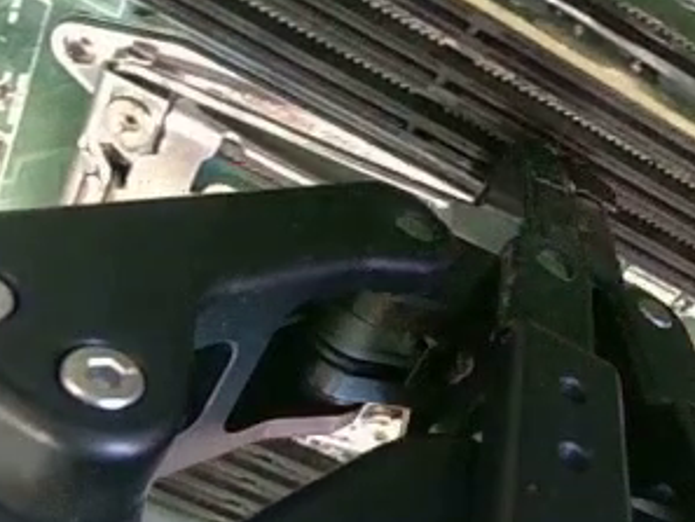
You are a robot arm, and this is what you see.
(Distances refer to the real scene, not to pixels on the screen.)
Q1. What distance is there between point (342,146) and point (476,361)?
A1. 2.6 inches.

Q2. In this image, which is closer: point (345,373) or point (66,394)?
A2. Point (66,394).

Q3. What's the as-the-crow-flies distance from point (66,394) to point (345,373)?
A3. 1.7 inches.

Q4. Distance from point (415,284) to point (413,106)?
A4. 2.1 inches.

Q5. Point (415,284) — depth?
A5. 4.2 inches.

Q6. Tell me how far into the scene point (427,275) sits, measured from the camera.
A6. 4.2 inches.

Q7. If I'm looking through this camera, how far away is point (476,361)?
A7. 4.0 inches.

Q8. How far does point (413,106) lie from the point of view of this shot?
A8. 5.9 inches.

